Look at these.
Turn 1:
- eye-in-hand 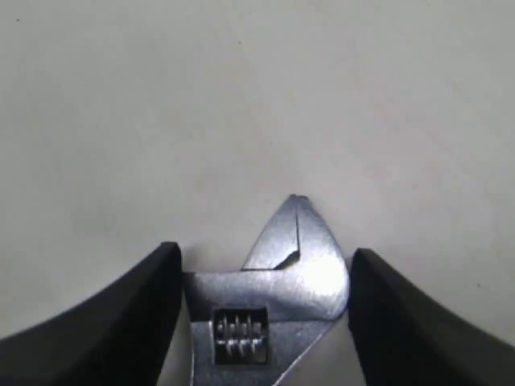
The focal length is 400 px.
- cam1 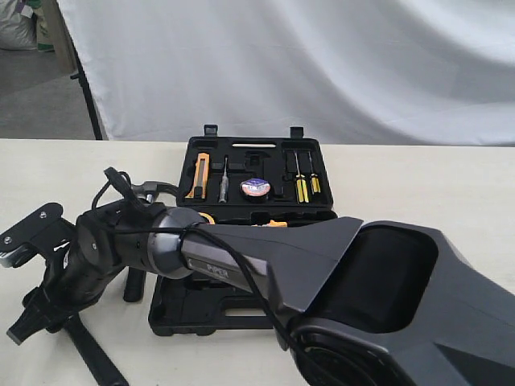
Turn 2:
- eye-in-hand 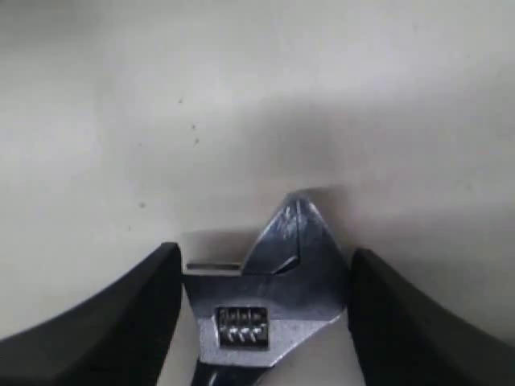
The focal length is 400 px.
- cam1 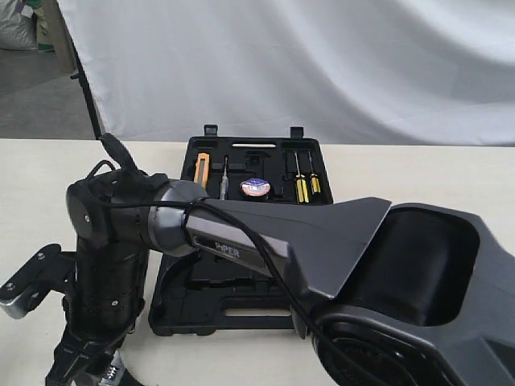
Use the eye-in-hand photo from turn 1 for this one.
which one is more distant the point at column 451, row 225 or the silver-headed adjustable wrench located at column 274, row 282 the point at column 451, row 225
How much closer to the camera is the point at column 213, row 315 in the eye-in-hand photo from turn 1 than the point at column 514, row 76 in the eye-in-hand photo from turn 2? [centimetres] 3.7 cm
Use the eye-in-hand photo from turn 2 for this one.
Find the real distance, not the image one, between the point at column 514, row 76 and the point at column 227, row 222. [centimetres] 9.6 cm
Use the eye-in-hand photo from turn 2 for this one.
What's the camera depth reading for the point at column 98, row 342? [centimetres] 7.0 cm
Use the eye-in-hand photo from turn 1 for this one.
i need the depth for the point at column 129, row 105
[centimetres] 14.4 cm
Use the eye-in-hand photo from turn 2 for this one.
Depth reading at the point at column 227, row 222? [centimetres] 13.4 cm
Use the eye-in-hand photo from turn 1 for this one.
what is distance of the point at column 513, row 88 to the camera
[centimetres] 13.7 cm
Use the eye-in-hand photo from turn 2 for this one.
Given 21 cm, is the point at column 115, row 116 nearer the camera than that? yes
